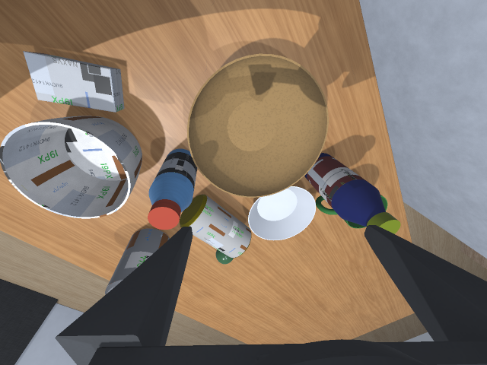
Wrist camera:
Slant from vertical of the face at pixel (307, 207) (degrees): 35
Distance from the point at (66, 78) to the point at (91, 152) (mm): 100
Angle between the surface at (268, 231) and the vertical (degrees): 35
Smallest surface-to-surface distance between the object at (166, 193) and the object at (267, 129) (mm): 11
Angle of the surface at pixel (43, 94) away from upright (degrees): 90
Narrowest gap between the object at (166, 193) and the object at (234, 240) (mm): 33
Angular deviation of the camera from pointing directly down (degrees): 32
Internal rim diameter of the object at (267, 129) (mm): 175
